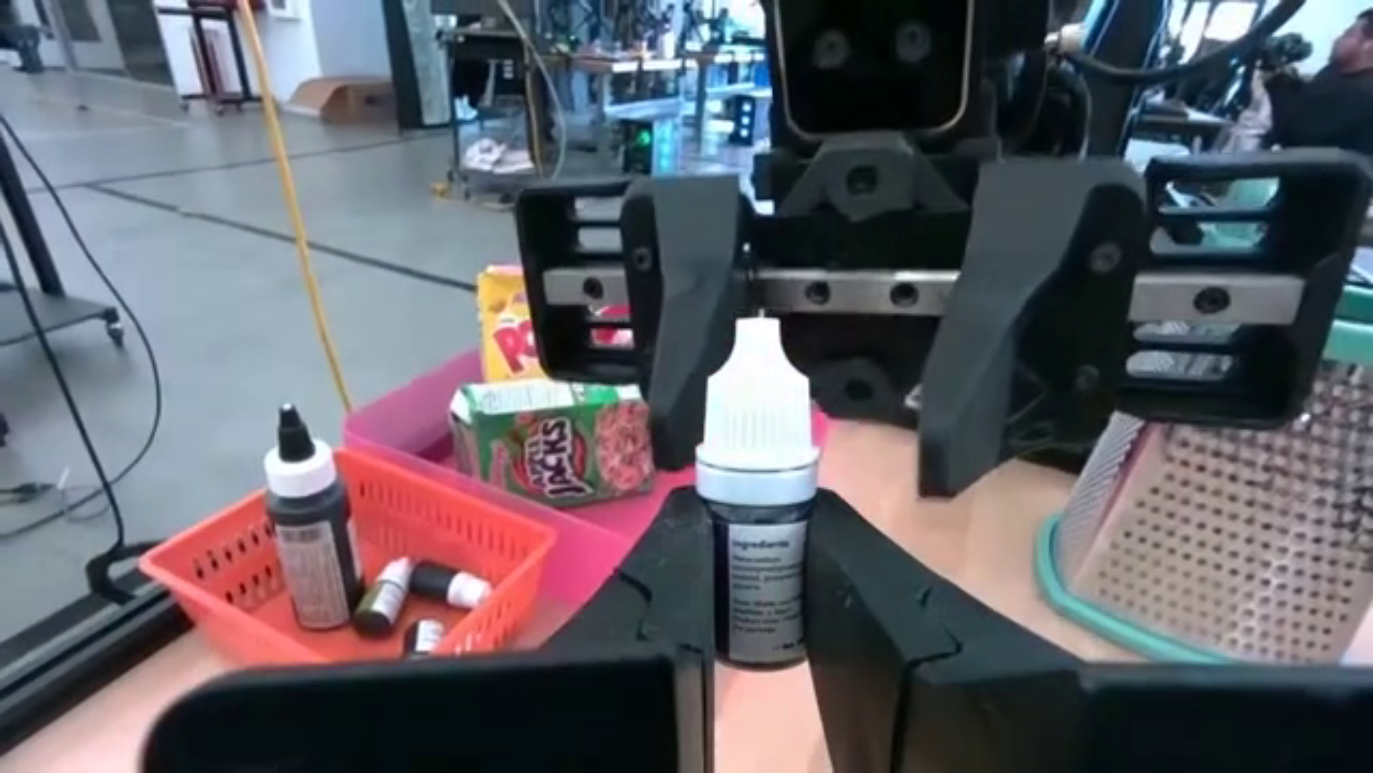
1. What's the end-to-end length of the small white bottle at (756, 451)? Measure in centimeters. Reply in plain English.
Best guess, 5.0 cm.
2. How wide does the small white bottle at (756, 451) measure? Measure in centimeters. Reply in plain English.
I'd put it at 1.6 cm.
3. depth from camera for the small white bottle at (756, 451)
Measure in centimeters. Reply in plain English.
Depth: 9.4 cm.
